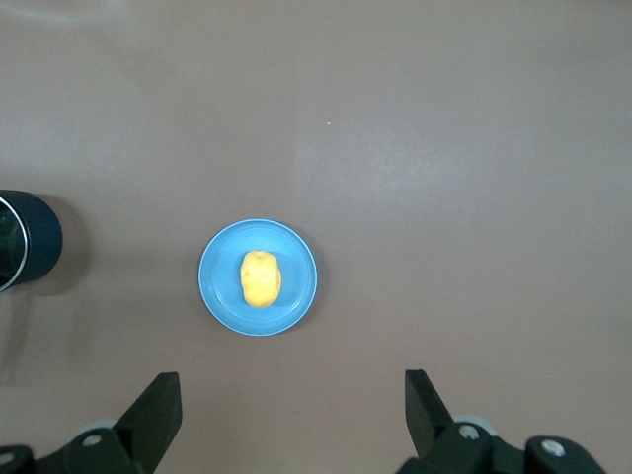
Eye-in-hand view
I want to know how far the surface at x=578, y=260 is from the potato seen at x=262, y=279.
About 53.7 centimetres.
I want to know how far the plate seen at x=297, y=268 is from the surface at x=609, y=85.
About 59.7 centimetres.
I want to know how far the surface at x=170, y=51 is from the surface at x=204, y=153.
About 17.6 centimetres.
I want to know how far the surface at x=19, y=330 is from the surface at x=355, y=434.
About 63.2 centimetres.
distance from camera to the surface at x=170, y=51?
About 63.1 centimetres.
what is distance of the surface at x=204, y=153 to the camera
About 64.5 centimetres.
